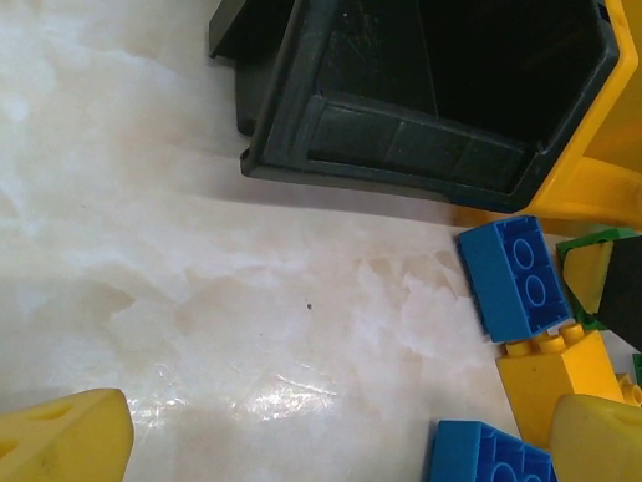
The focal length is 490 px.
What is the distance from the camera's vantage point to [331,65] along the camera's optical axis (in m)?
0.20

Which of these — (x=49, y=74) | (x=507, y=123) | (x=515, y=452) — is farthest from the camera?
(x=507, y=123)

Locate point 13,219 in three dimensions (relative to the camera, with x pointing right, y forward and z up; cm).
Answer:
(-7.7, 12.4, 0.5)

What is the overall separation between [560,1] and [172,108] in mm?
145

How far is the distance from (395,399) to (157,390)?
0.08m

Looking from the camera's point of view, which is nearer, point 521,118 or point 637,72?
point 521,118

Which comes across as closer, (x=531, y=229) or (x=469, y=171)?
(x=469, y=171)

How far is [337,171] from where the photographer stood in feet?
0.47

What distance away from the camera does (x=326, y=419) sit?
15.6cm

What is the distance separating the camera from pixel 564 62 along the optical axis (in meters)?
0.17

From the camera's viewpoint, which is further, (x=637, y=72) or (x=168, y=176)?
(x=637, y=72)

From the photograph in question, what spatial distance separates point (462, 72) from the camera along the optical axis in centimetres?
21.4

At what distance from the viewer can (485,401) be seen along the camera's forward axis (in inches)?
7.76

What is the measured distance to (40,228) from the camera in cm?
12.7

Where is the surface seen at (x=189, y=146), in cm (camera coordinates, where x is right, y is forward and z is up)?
(-4.1, 15.6, 3.0)

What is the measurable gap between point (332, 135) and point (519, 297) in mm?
105

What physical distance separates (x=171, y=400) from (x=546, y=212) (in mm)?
163

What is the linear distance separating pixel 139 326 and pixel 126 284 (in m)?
0.01

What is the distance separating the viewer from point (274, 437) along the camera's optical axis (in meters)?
0.14

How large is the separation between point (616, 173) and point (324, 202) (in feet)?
0.45

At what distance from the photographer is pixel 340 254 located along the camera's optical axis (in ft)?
0.58

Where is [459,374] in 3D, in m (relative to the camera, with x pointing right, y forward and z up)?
(0.055, 0.193, -0.053)

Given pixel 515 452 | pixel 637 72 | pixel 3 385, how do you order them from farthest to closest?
1. pixel 637 72
2. pixel 515 452
3. pixel 3 385
